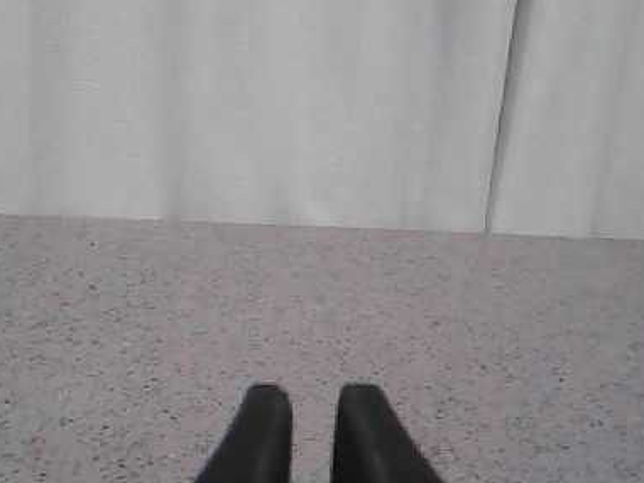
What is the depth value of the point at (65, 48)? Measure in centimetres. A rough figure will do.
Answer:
54 centimetres.
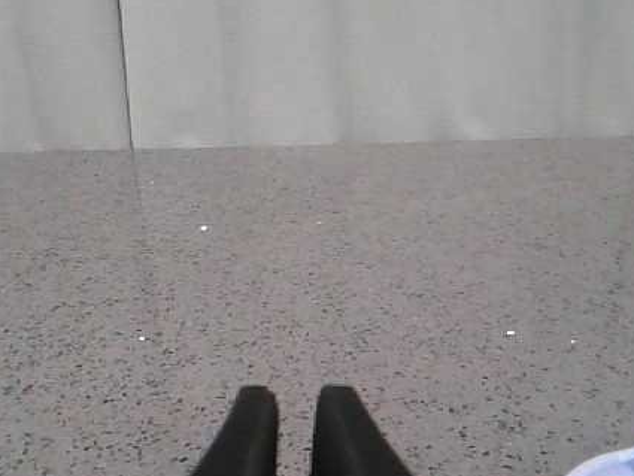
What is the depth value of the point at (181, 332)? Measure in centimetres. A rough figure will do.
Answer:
33 centimetres.
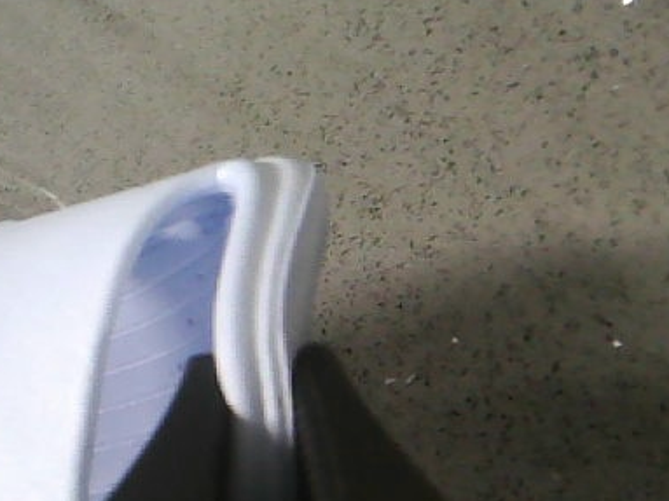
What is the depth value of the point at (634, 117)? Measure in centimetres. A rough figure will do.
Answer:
28 centimetres.
